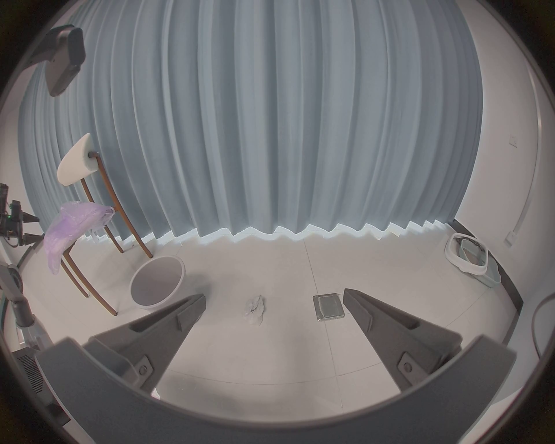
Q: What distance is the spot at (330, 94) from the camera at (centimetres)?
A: Maybe 50.0 cm.
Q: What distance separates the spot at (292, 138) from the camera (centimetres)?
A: It's roughly 62.2 cm from the lens.
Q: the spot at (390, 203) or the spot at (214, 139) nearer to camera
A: Should be the spot at (214, 139).
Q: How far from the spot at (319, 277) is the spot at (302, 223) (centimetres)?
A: Looks like 33.7 cm.
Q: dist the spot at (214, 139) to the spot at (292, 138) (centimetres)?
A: They're about 35.5 cm apart.
